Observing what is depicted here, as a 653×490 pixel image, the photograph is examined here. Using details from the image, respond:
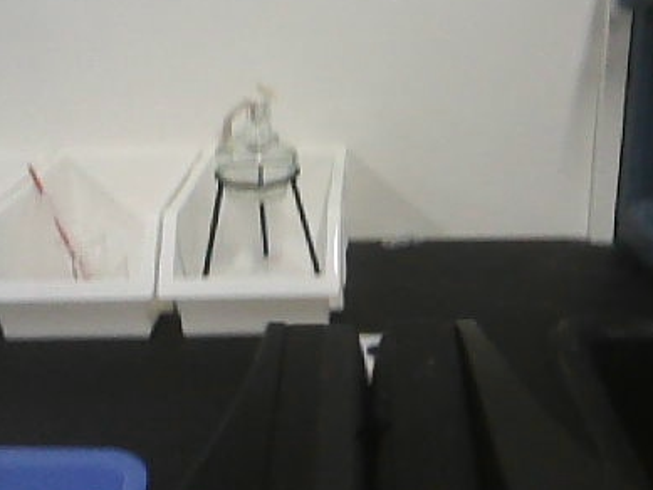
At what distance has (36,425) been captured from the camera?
0.660 m

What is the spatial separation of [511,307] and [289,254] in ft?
0.822

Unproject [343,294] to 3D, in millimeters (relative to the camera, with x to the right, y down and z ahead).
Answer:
(17, 49, 819)

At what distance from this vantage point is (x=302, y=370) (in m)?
0.105

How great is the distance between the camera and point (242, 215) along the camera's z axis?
902 mm

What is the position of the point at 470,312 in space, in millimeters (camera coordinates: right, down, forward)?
(136, 64, 788)

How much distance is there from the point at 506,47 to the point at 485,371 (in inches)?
31.45

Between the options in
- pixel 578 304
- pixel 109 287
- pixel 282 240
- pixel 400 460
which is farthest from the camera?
pixel 282 240

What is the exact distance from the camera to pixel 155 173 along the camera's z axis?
0.922 m

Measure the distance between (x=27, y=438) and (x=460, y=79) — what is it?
531mm

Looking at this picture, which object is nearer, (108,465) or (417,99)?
(108,465)

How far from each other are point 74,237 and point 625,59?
594 mm

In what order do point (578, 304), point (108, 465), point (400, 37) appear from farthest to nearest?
point (400, 37) > point (578, 304) > point (108, 465)

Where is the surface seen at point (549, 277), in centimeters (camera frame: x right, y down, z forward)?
(22.9, 3.4, 85.1)

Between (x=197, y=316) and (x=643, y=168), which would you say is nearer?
(x=197, y=316)

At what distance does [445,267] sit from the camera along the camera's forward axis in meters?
0.881

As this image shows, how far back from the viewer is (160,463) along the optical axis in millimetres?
614

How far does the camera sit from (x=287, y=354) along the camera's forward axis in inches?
4.28

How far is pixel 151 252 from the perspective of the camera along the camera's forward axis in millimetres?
735

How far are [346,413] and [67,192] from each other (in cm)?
85.7

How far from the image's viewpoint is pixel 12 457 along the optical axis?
578 mm

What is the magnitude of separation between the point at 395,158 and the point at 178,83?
0.249 metres

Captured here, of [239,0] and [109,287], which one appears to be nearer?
[109,287]
